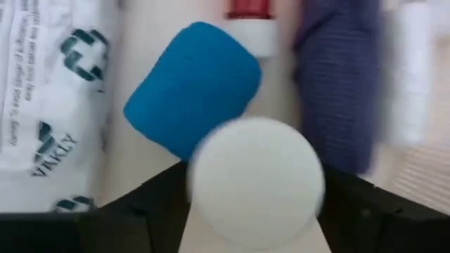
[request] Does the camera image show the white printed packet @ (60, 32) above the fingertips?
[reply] Yes.
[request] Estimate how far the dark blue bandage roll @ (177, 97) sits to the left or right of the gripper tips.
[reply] Around 0.03 m left.
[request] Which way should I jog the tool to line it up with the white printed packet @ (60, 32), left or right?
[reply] Left, I think.
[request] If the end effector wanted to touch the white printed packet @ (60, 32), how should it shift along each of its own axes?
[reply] You'd move 0.08 m left, 0.06 m up and 0.01 m forward.
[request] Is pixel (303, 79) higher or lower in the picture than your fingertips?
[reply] Pixel (303, 79) is higher in the picture.
